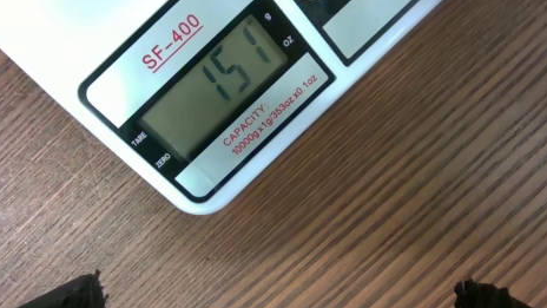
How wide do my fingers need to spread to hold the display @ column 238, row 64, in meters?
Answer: 0.020 m, roughly.
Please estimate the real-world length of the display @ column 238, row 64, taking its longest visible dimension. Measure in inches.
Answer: Around 2.0 in, longest side.
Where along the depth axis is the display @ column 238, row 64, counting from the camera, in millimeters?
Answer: The camera is 129 mm from the display @ column 238, row 64.
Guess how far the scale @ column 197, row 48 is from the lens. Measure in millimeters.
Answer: 125 mm, roughly.
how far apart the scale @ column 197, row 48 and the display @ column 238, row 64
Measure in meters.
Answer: ~0.014 m
